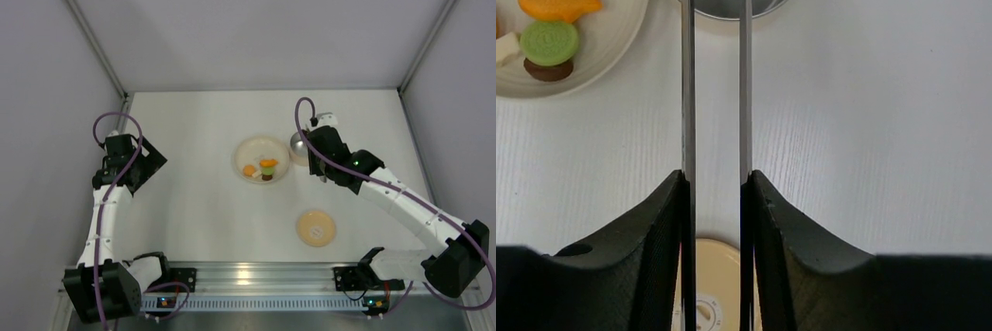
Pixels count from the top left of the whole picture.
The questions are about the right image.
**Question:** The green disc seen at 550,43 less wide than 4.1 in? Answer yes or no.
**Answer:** Yes

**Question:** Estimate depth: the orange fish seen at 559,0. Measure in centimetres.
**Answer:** ~28.9 cm

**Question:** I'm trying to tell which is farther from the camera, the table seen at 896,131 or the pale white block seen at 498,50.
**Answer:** The table

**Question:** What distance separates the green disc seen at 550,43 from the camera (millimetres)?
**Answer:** ~292 mm

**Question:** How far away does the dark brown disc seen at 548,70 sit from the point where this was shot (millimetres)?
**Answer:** ~296 mm

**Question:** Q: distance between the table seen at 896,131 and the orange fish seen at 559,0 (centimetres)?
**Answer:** ~30.6 cm

